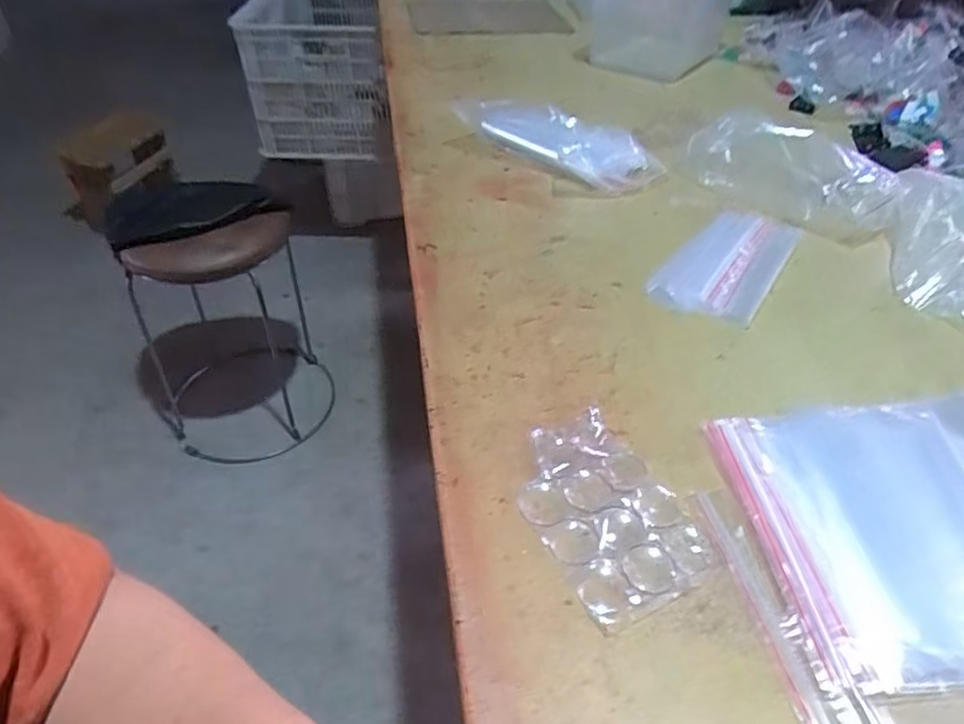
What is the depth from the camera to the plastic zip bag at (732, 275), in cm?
60.3
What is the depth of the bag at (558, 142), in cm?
74.6
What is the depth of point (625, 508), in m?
0.393
